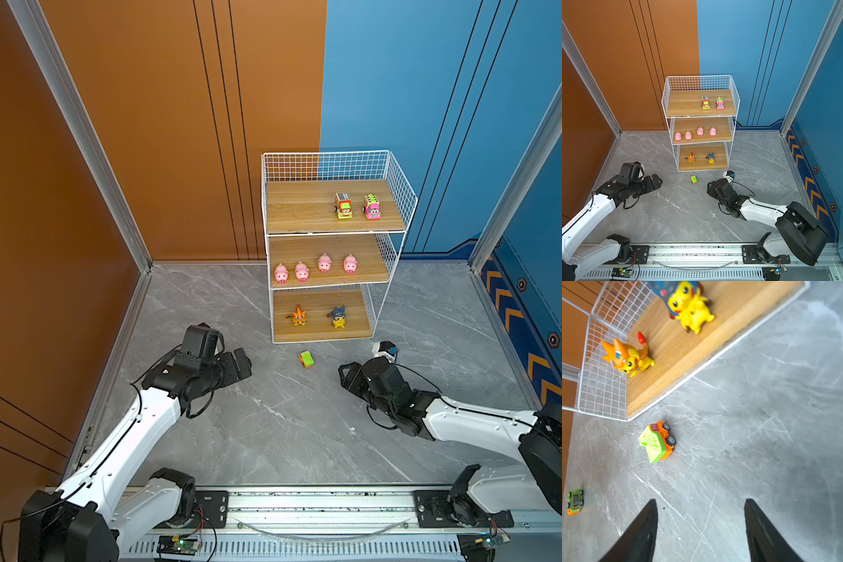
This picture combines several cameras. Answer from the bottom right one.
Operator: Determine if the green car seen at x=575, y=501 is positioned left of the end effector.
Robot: yes
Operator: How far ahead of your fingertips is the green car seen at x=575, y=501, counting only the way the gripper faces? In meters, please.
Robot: 0.19
